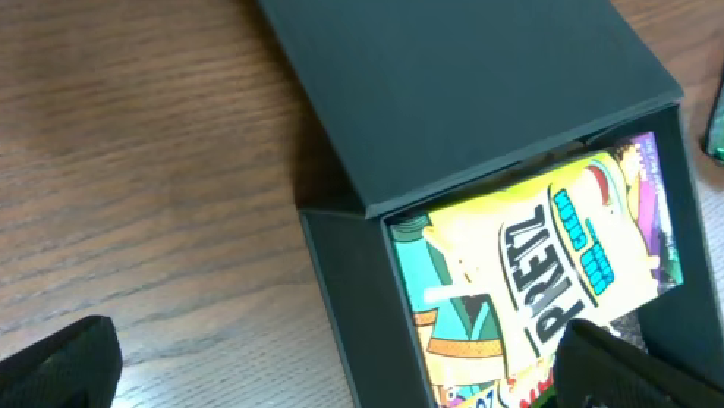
Centering the tool tip on the box at pixel (471, 60) calls for a sideways translation of 6.3 cm right.
In the eye-in-hand camera, the up/down gap between the gripper's aim and the box at pixel (471, 60) is 2.2 cm up.
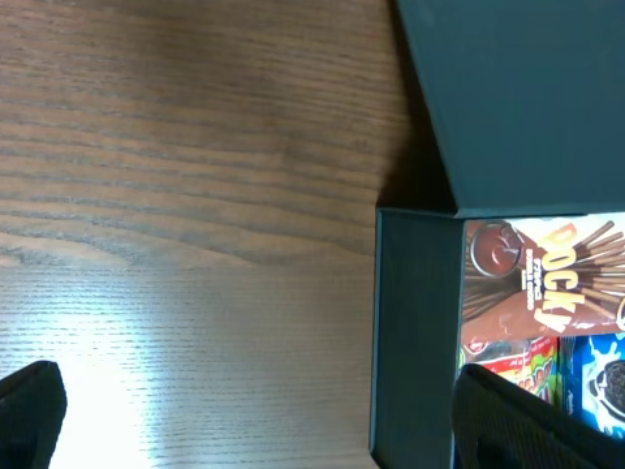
Centering the tool tip on the blue cookie packet at pixel (597, 356) calls for a sideways translation of 23.2 cm right.
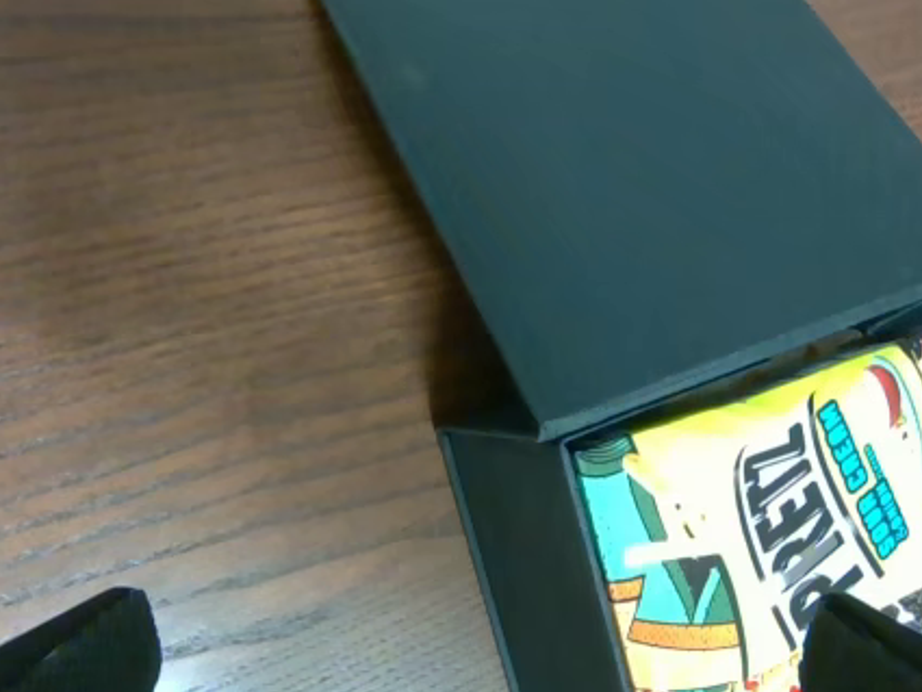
Centering the tool tip on the box at pixel (697, 211) calls for a sideways translation of 6.9 cm right.
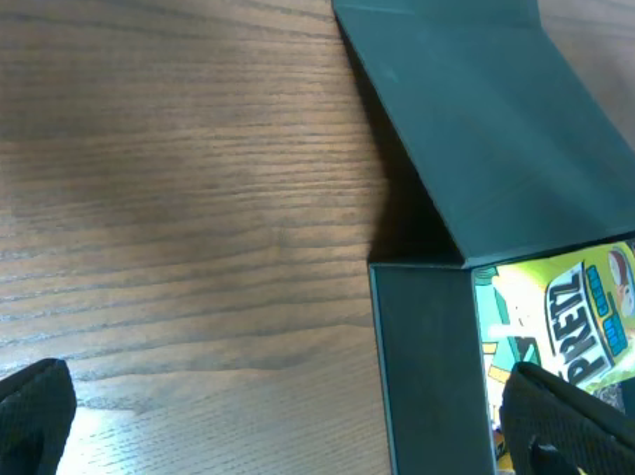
Centering the tool tip on the box at pixel (543, 189) calls for a sideways translation of 14.8 cm right.
